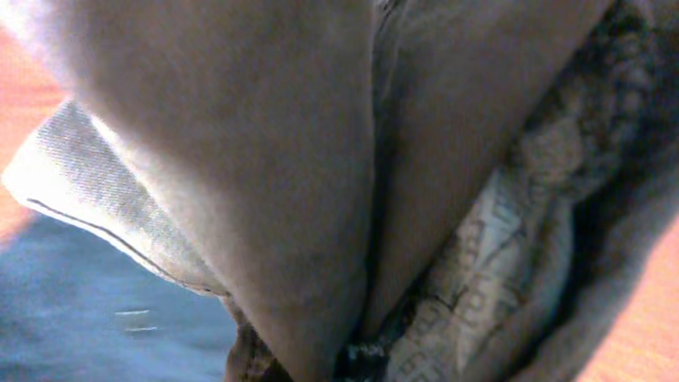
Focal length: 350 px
Q: What is the depth value of pixel (168, 306)?
A: ~0.25 meters
Q: How long would a straight line from pixel (40, 220) to pixel (29, 248) be?
A: ~0.02 meters
Q: Distance of pixel (21, 335) from the lens?
A: ~0.24 meters
